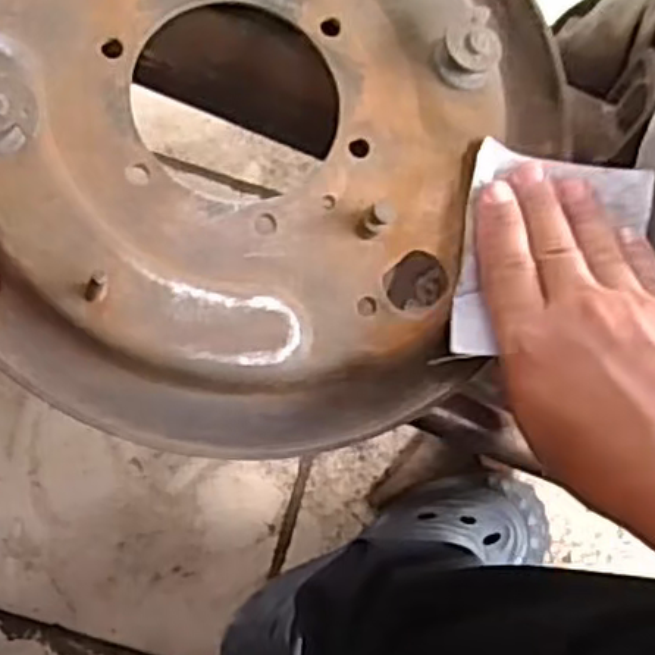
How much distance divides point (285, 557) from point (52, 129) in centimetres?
44.9

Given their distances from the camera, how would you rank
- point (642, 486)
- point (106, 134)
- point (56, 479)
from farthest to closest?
point (56, 479) → point (106, 134) → point (642, 486)

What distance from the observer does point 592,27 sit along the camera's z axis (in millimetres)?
529

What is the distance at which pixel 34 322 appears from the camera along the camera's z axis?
35.2 cm

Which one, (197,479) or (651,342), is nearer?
(651,342)

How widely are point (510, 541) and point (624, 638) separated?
31.9 centimetres

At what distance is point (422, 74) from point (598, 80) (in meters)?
0.139

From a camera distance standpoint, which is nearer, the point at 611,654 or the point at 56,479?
the point at 611,654

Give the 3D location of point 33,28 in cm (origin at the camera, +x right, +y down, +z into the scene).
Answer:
(-12.5, -12.4, 37.6)

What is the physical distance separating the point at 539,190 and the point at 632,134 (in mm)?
72

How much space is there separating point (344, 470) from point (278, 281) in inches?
15.40

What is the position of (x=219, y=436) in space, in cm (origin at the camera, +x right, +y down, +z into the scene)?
(-4.6, 4.6, 37.0)

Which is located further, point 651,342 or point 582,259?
point 582,259

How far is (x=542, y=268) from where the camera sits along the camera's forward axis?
0.402 meters

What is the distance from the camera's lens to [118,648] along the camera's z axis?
0.658m

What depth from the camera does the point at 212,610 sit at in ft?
2.250

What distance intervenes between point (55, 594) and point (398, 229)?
1.389 feet

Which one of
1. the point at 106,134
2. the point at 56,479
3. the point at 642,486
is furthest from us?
the point at 56,479

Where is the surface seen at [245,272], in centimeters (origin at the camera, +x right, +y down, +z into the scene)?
(-3.6, -2.2, 37.9)

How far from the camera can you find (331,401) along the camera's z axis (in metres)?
0.388

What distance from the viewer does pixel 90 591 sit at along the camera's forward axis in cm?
66.0

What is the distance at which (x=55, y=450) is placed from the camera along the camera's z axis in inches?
26.81

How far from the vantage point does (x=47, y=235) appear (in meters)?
0.351
